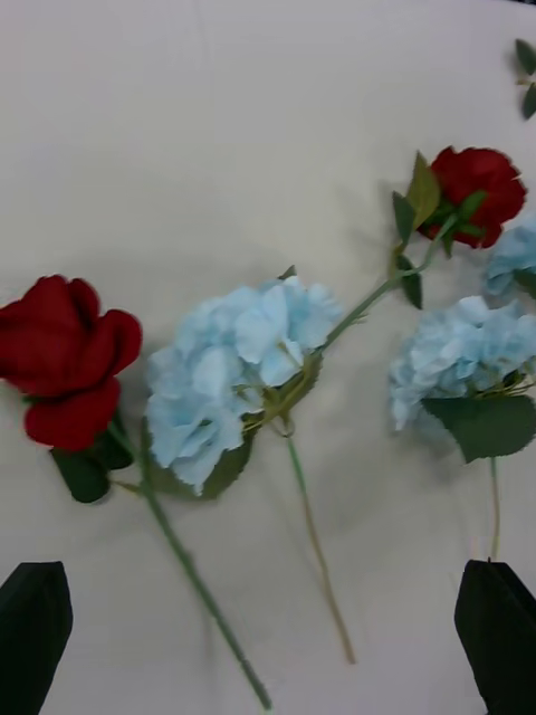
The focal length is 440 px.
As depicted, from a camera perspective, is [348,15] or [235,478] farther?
[348,15]

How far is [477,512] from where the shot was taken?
1.385ft

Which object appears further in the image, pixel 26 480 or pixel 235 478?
pixel 235 478

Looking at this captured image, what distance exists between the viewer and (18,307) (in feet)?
0.733

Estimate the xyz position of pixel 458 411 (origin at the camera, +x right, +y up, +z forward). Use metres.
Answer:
(0.139, -0.039, 0.316)

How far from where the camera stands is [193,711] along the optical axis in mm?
300

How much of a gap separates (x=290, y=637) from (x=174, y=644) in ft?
0.297

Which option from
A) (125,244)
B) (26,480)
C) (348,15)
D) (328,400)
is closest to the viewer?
(26,480)

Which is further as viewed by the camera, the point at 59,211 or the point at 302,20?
the point at 302,20

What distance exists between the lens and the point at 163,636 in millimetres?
298

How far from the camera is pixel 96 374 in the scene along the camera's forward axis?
9.57 inches

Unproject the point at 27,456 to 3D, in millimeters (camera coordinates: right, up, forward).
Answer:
(-152, -63, 277)

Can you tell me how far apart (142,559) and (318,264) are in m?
0.268

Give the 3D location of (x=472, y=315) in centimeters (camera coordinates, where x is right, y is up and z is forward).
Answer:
(16.3, 3.3, 34.2)

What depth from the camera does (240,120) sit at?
36.4 cm

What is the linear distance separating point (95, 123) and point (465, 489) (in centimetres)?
44.6

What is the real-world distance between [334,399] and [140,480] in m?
0.168

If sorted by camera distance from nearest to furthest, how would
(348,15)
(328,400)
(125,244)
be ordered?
(125,244)
(328,400)
(348,15)

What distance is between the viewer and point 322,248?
1.255 ft

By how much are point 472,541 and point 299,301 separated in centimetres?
30.4

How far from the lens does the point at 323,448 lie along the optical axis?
1.187 ft

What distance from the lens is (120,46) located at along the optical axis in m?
0.330

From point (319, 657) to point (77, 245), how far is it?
0.361 meters
